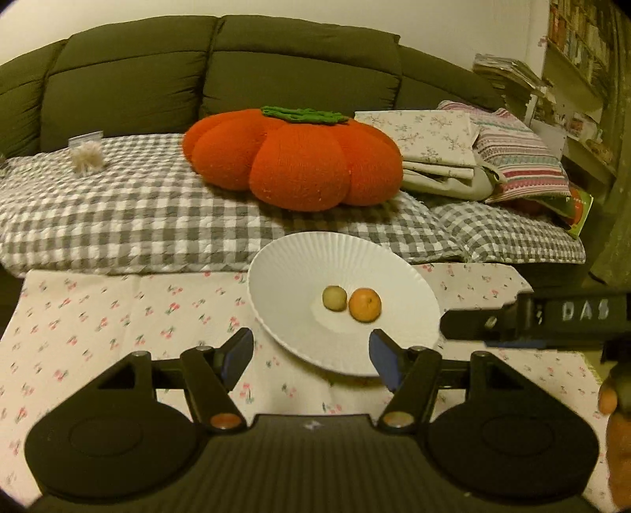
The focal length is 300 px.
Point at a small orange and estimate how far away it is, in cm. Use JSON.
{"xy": [364, 303], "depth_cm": 30.8}
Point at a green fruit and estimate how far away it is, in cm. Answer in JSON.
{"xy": [334, 296], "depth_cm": 31.4}
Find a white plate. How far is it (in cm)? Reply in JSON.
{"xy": [290, 273], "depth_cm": 32.9}
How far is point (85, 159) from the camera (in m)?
0.39
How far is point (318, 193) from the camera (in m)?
0.35
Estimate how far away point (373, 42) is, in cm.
70.9
